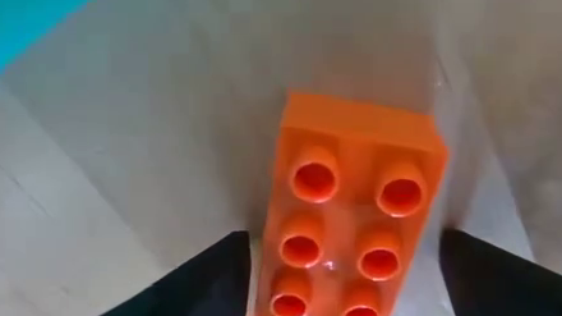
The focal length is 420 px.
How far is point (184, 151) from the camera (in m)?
0.098
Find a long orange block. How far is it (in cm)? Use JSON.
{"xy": [360, 160], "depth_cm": 7.7}
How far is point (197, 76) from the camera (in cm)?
8.9
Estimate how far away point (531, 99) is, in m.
0.087
